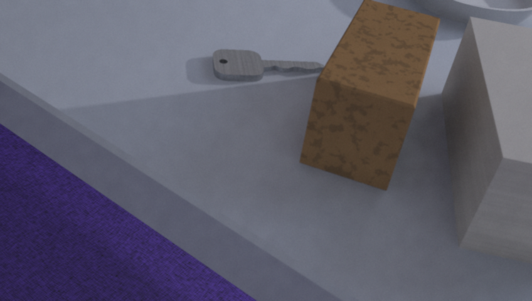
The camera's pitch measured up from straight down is 52°.
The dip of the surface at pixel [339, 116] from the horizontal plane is 90°.
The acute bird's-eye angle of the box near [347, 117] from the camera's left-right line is 70°.
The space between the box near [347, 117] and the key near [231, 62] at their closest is 0.010m.
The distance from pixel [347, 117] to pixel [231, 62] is 0.084m.
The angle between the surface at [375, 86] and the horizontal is 0°.
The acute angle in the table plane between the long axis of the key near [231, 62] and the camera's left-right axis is 8°.
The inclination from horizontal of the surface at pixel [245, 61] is 0°.
